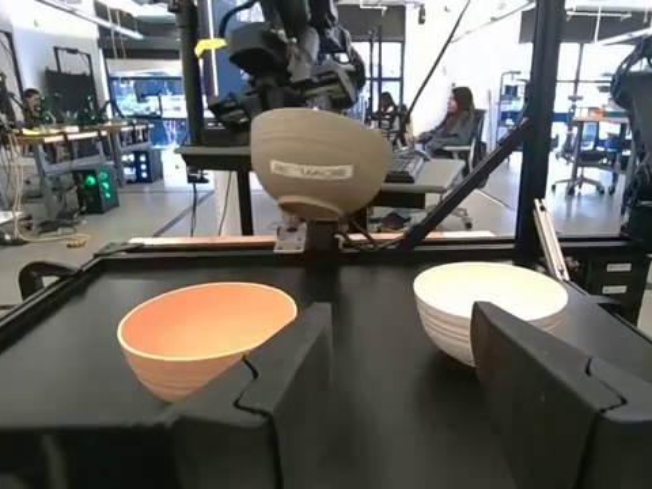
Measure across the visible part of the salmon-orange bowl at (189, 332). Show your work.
Real span ~ 14.6 cm
Edge pixels: (132, 370), (261, 284)
Span in pixels = sqrt((261 - 132)**2 + (370 - 284)**2) = 155 px
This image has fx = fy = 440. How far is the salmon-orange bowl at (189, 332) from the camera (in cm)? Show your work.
Depth = focal length * real span / span in pixels = 440 * 14.6 / 155 = 41.4 cm
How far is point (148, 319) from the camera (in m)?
0.409
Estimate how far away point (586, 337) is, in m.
0.504
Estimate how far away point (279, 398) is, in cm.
6.2
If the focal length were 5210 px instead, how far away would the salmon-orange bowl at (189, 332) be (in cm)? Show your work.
Depth = focal length * real span / span in pixels = 5210 * 14.6 / 155 = 490.7 cm
